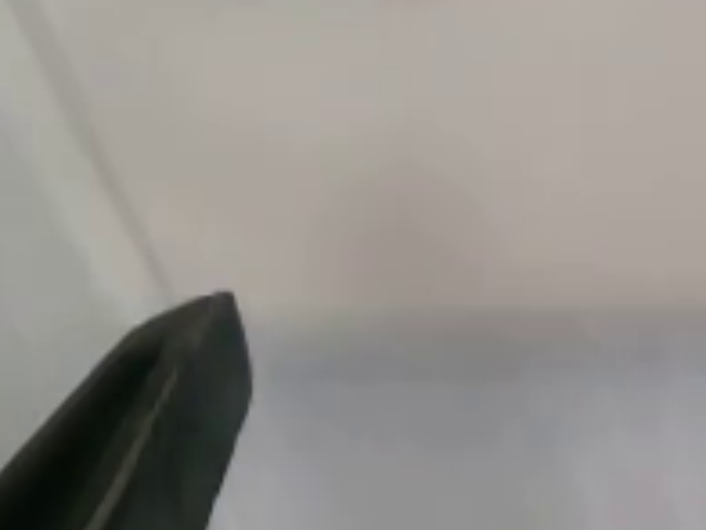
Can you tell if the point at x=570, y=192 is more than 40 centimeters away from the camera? yes
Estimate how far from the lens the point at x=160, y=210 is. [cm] 74.0 centimeters
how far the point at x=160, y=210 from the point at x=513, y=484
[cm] 33.1 centimeters
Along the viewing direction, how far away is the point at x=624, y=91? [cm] 62.3 centimeters
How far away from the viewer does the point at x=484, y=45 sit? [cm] 60.6 centimeters
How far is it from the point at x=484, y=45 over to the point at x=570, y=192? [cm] 12.9 centimeters
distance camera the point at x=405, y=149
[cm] 67.5 centimeters
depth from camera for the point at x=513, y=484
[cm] 87.8 centimeters
